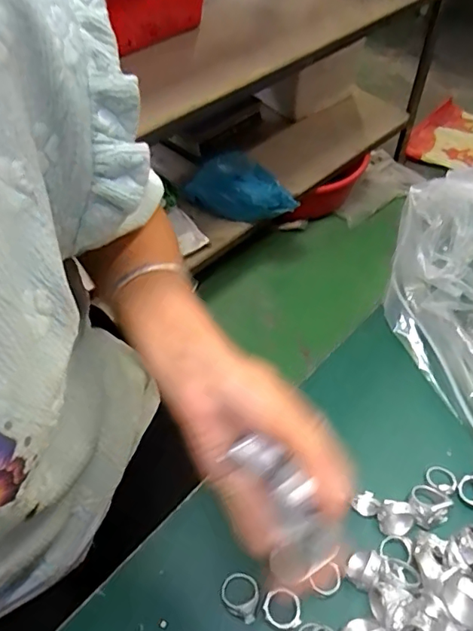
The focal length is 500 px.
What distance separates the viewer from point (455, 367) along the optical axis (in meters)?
0.410

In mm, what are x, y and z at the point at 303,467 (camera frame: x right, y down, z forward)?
(37, 84, 278)

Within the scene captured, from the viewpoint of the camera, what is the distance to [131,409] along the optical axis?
0.470 metres

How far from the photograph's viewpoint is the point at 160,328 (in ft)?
1.050

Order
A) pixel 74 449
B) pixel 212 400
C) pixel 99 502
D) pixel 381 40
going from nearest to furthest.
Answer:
pixel 212 400 → pixel 74 449 → pixel 99 502 → pixel 381 40

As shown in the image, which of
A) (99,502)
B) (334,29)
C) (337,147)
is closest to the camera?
(99,502)

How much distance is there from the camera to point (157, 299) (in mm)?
339

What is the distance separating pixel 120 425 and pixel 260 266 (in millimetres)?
1182

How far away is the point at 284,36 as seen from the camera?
126.5 cm

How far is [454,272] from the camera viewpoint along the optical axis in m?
0.400

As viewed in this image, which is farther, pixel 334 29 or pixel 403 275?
pixel 334 29

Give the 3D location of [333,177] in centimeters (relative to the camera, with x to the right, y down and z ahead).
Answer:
(27.8, -39.8, 145.1)

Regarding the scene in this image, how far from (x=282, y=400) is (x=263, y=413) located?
14mm

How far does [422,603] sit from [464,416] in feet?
0.515

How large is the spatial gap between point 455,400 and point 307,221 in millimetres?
1234

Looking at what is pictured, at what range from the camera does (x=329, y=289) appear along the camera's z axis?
1534 millimetres

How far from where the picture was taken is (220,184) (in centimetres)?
127.4

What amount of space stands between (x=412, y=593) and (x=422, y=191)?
274 millimetres

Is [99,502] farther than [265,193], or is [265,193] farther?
[265,193]

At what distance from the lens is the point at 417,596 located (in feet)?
0.979

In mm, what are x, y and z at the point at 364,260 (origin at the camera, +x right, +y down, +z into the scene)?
(391, -167, 1544)

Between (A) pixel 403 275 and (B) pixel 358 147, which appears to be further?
(B) pixel 358 147

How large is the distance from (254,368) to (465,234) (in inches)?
8.06
